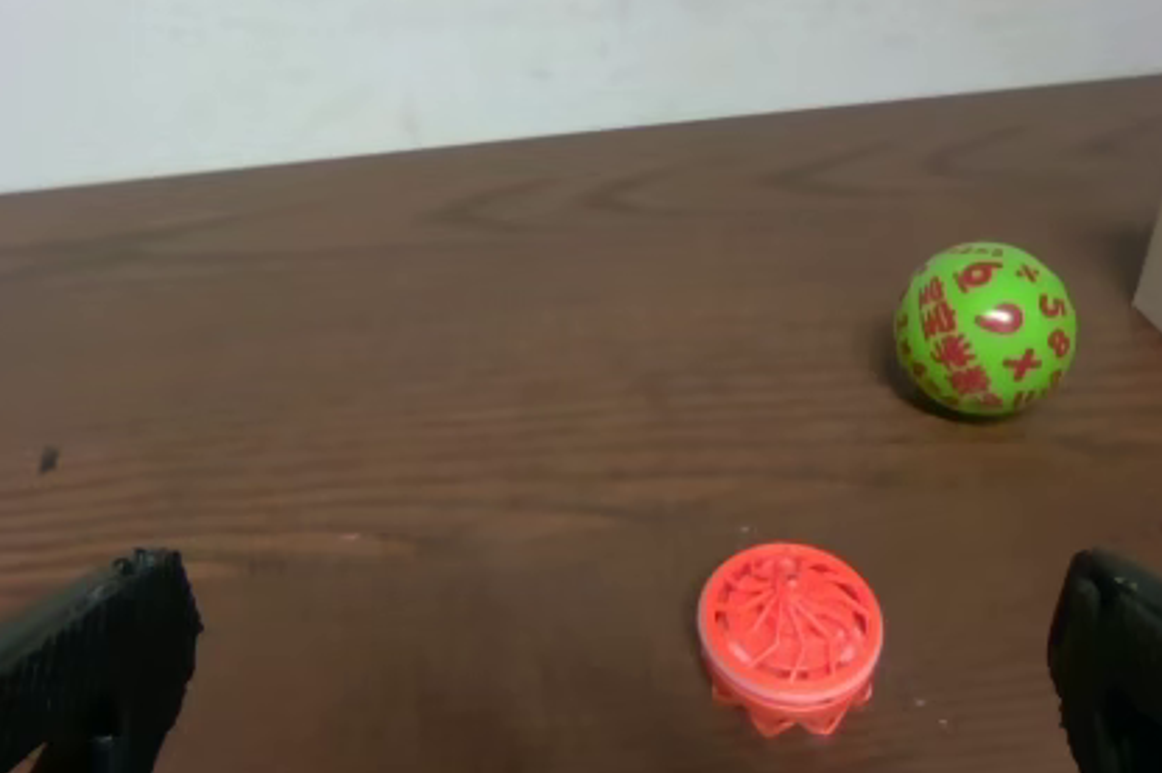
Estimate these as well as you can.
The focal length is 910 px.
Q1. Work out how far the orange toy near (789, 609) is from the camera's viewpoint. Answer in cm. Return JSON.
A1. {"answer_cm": 26.0}

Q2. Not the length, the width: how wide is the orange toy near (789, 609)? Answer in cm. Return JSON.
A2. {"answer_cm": 5.0}

